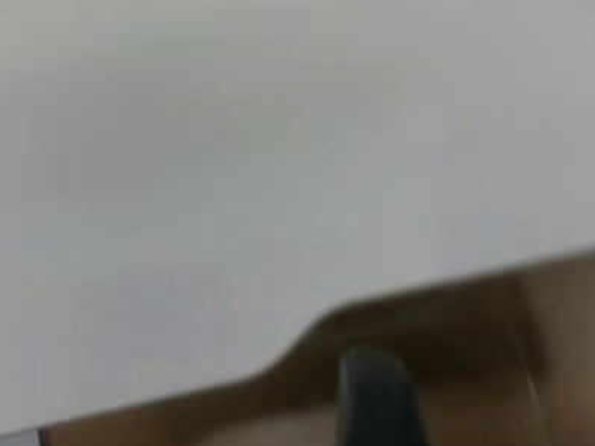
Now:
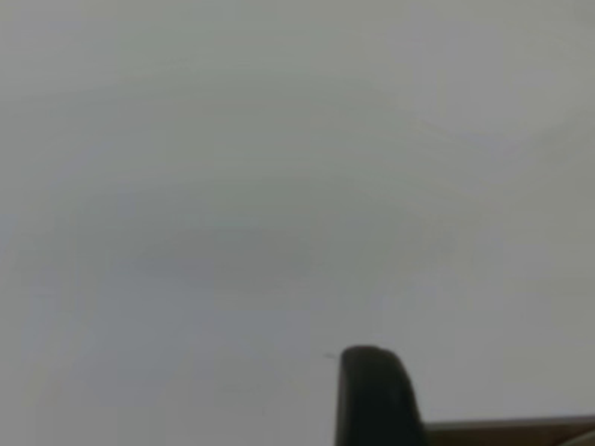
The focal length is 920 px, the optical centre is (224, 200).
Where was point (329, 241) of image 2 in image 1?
[249, 128]
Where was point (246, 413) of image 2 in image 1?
[188, 319]
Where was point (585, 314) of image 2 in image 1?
[515, 162]
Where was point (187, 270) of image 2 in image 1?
[105, 181]
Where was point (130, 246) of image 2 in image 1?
[40, 164]
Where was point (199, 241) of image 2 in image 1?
[113, 148]
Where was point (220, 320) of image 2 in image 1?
[148, 228]
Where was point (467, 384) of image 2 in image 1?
[406, 253]
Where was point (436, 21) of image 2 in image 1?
out of view
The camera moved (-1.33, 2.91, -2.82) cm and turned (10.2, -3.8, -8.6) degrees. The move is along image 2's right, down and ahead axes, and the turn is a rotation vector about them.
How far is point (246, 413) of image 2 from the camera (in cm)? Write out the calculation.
Match in image 1: (188, 319)
Lens distortion: small
With the camera's turn undone = (188, 319) rotated by (-10.2, 3.8, 8.6) degrees = (218, 488)
Disparity in y = 488 - 413 = 75 px
Pixels from centre = 488 - 200 = 288 px
Depth = (focal length × move down - pixels from centre × move ahead) / disparity = (920 × 2.91 - 288 × (-2.82)) / 75 = (2677.2 - (-812.16)) / 75 = 3489.36 / 75 = 46.5 cm
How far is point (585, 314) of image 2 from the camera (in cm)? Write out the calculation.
Match in image 1: (515, 162)
Lens distortion: small
With the camera's turn undone = (515, 162) rotated by (-10.2, 3.8, 8.6) degrees = (578, 378)
Disparity in y = 378 - 314 = 64 px
Pixels from centre = 378 - 200 = 178 px
Depth = (focal length × move down - pixels from centre × move ahead) / disparity = (920 × 2.91 - 178 × (-2.82)) / 64 = (2677.2 - (-501.96)) / 64 = 3179.16 / 64 = 49.7 cm
